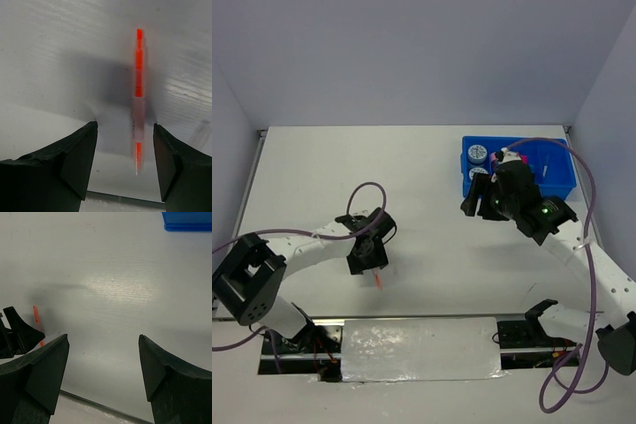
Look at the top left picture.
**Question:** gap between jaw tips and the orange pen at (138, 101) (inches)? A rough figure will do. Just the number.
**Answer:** 1

